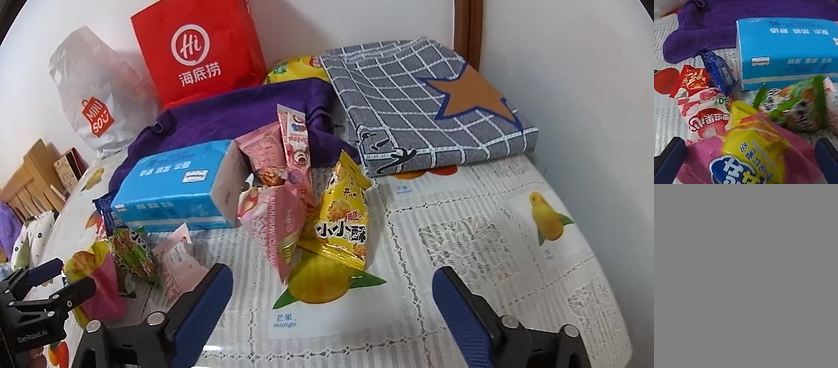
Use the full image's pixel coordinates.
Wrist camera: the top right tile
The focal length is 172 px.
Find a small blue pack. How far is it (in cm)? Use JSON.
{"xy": [717, 71], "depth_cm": 17.5}
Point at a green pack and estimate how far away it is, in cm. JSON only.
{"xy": [796, 107], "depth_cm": 14.1}
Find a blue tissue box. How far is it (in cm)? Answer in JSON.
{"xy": [796, 48], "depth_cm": 17.8}
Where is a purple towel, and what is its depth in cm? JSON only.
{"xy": [753, 7], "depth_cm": 36.1}
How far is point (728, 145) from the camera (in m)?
0.100
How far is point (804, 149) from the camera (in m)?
0.117
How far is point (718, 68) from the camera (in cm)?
17.6
